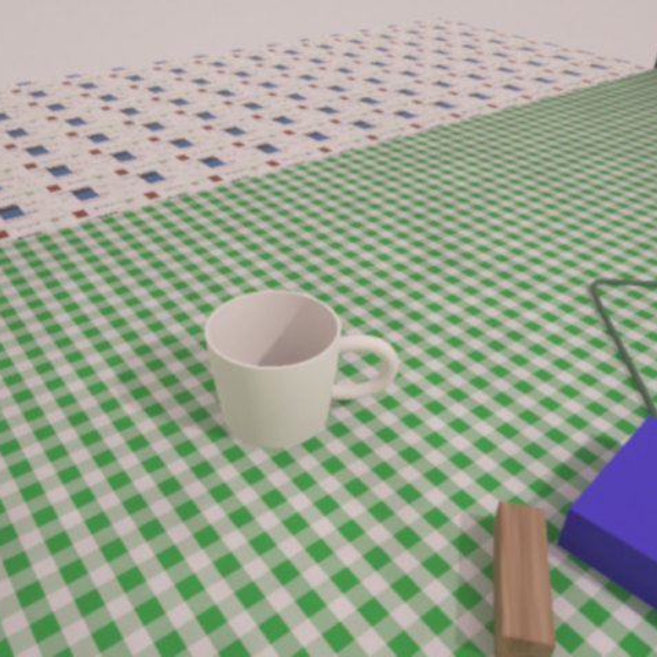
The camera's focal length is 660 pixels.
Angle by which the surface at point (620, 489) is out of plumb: 90 deg
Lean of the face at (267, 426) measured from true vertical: 7 deg
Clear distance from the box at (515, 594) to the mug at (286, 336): 102 mm
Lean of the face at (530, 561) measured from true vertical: 90 deg
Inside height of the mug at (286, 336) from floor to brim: 67 mm
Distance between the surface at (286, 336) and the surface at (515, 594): 219 mm
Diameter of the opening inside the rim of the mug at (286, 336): 79 mm
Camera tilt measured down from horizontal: 35 deg
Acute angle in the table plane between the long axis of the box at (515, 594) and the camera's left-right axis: 79 deg
